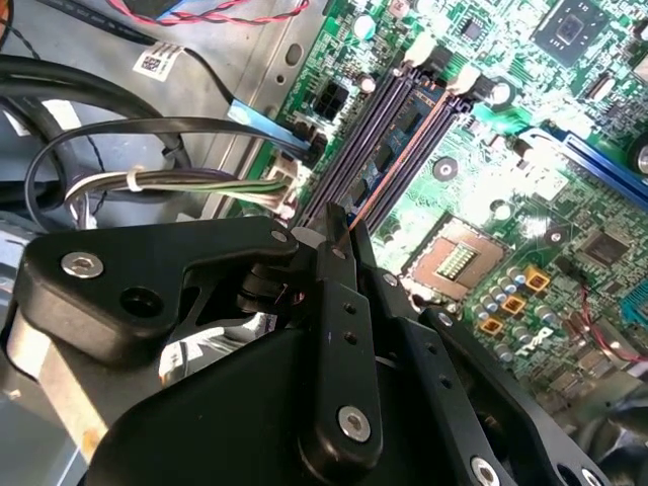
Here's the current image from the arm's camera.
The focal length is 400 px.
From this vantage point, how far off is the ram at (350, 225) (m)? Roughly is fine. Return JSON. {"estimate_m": 0.15}
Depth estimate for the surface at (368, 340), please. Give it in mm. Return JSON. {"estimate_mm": 84}
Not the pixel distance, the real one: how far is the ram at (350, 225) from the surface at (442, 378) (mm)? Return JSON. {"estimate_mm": 77}
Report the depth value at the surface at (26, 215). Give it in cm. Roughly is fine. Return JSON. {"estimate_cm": 17}
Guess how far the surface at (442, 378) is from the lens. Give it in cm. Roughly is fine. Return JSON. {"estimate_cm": 8}
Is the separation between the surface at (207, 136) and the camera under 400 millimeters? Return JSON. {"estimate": true}
